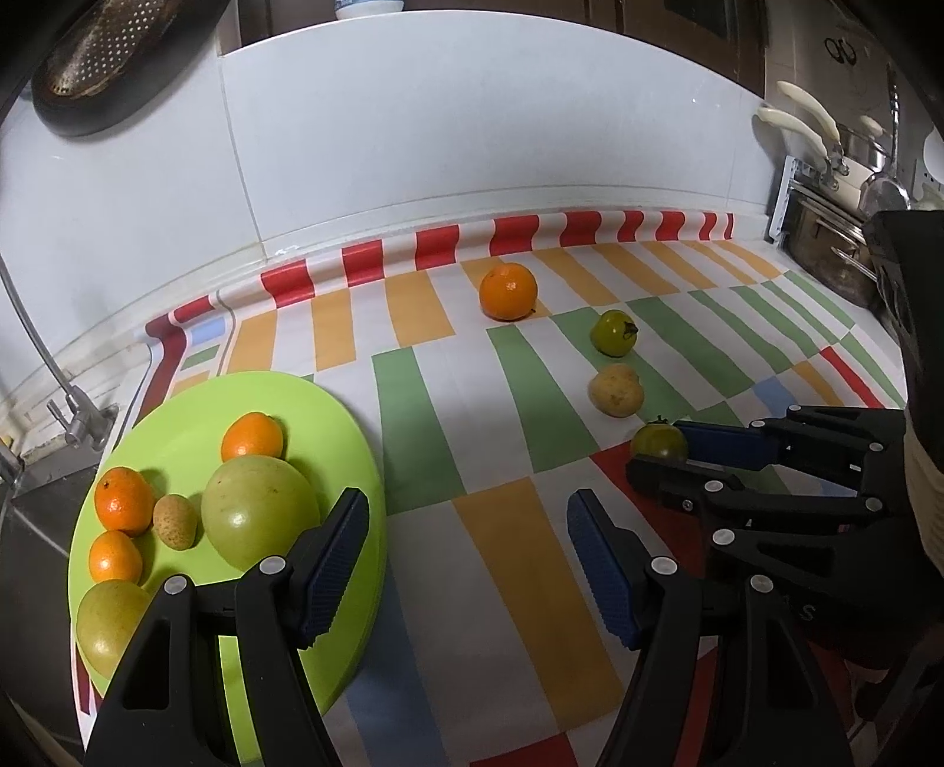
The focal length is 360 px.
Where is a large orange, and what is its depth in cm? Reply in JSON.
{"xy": [509, 288], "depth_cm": 22.6}
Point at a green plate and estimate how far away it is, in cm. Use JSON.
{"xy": [175, 446], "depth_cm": 17.4}
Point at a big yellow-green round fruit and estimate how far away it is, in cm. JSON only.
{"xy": [257, 504], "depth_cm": 10.9}
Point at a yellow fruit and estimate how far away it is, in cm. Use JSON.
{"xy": [175, 517], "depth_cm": 12.4}
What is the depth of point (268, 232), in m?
0.259
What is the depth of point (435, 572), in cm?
13.3
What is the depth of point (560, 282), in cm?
28.4
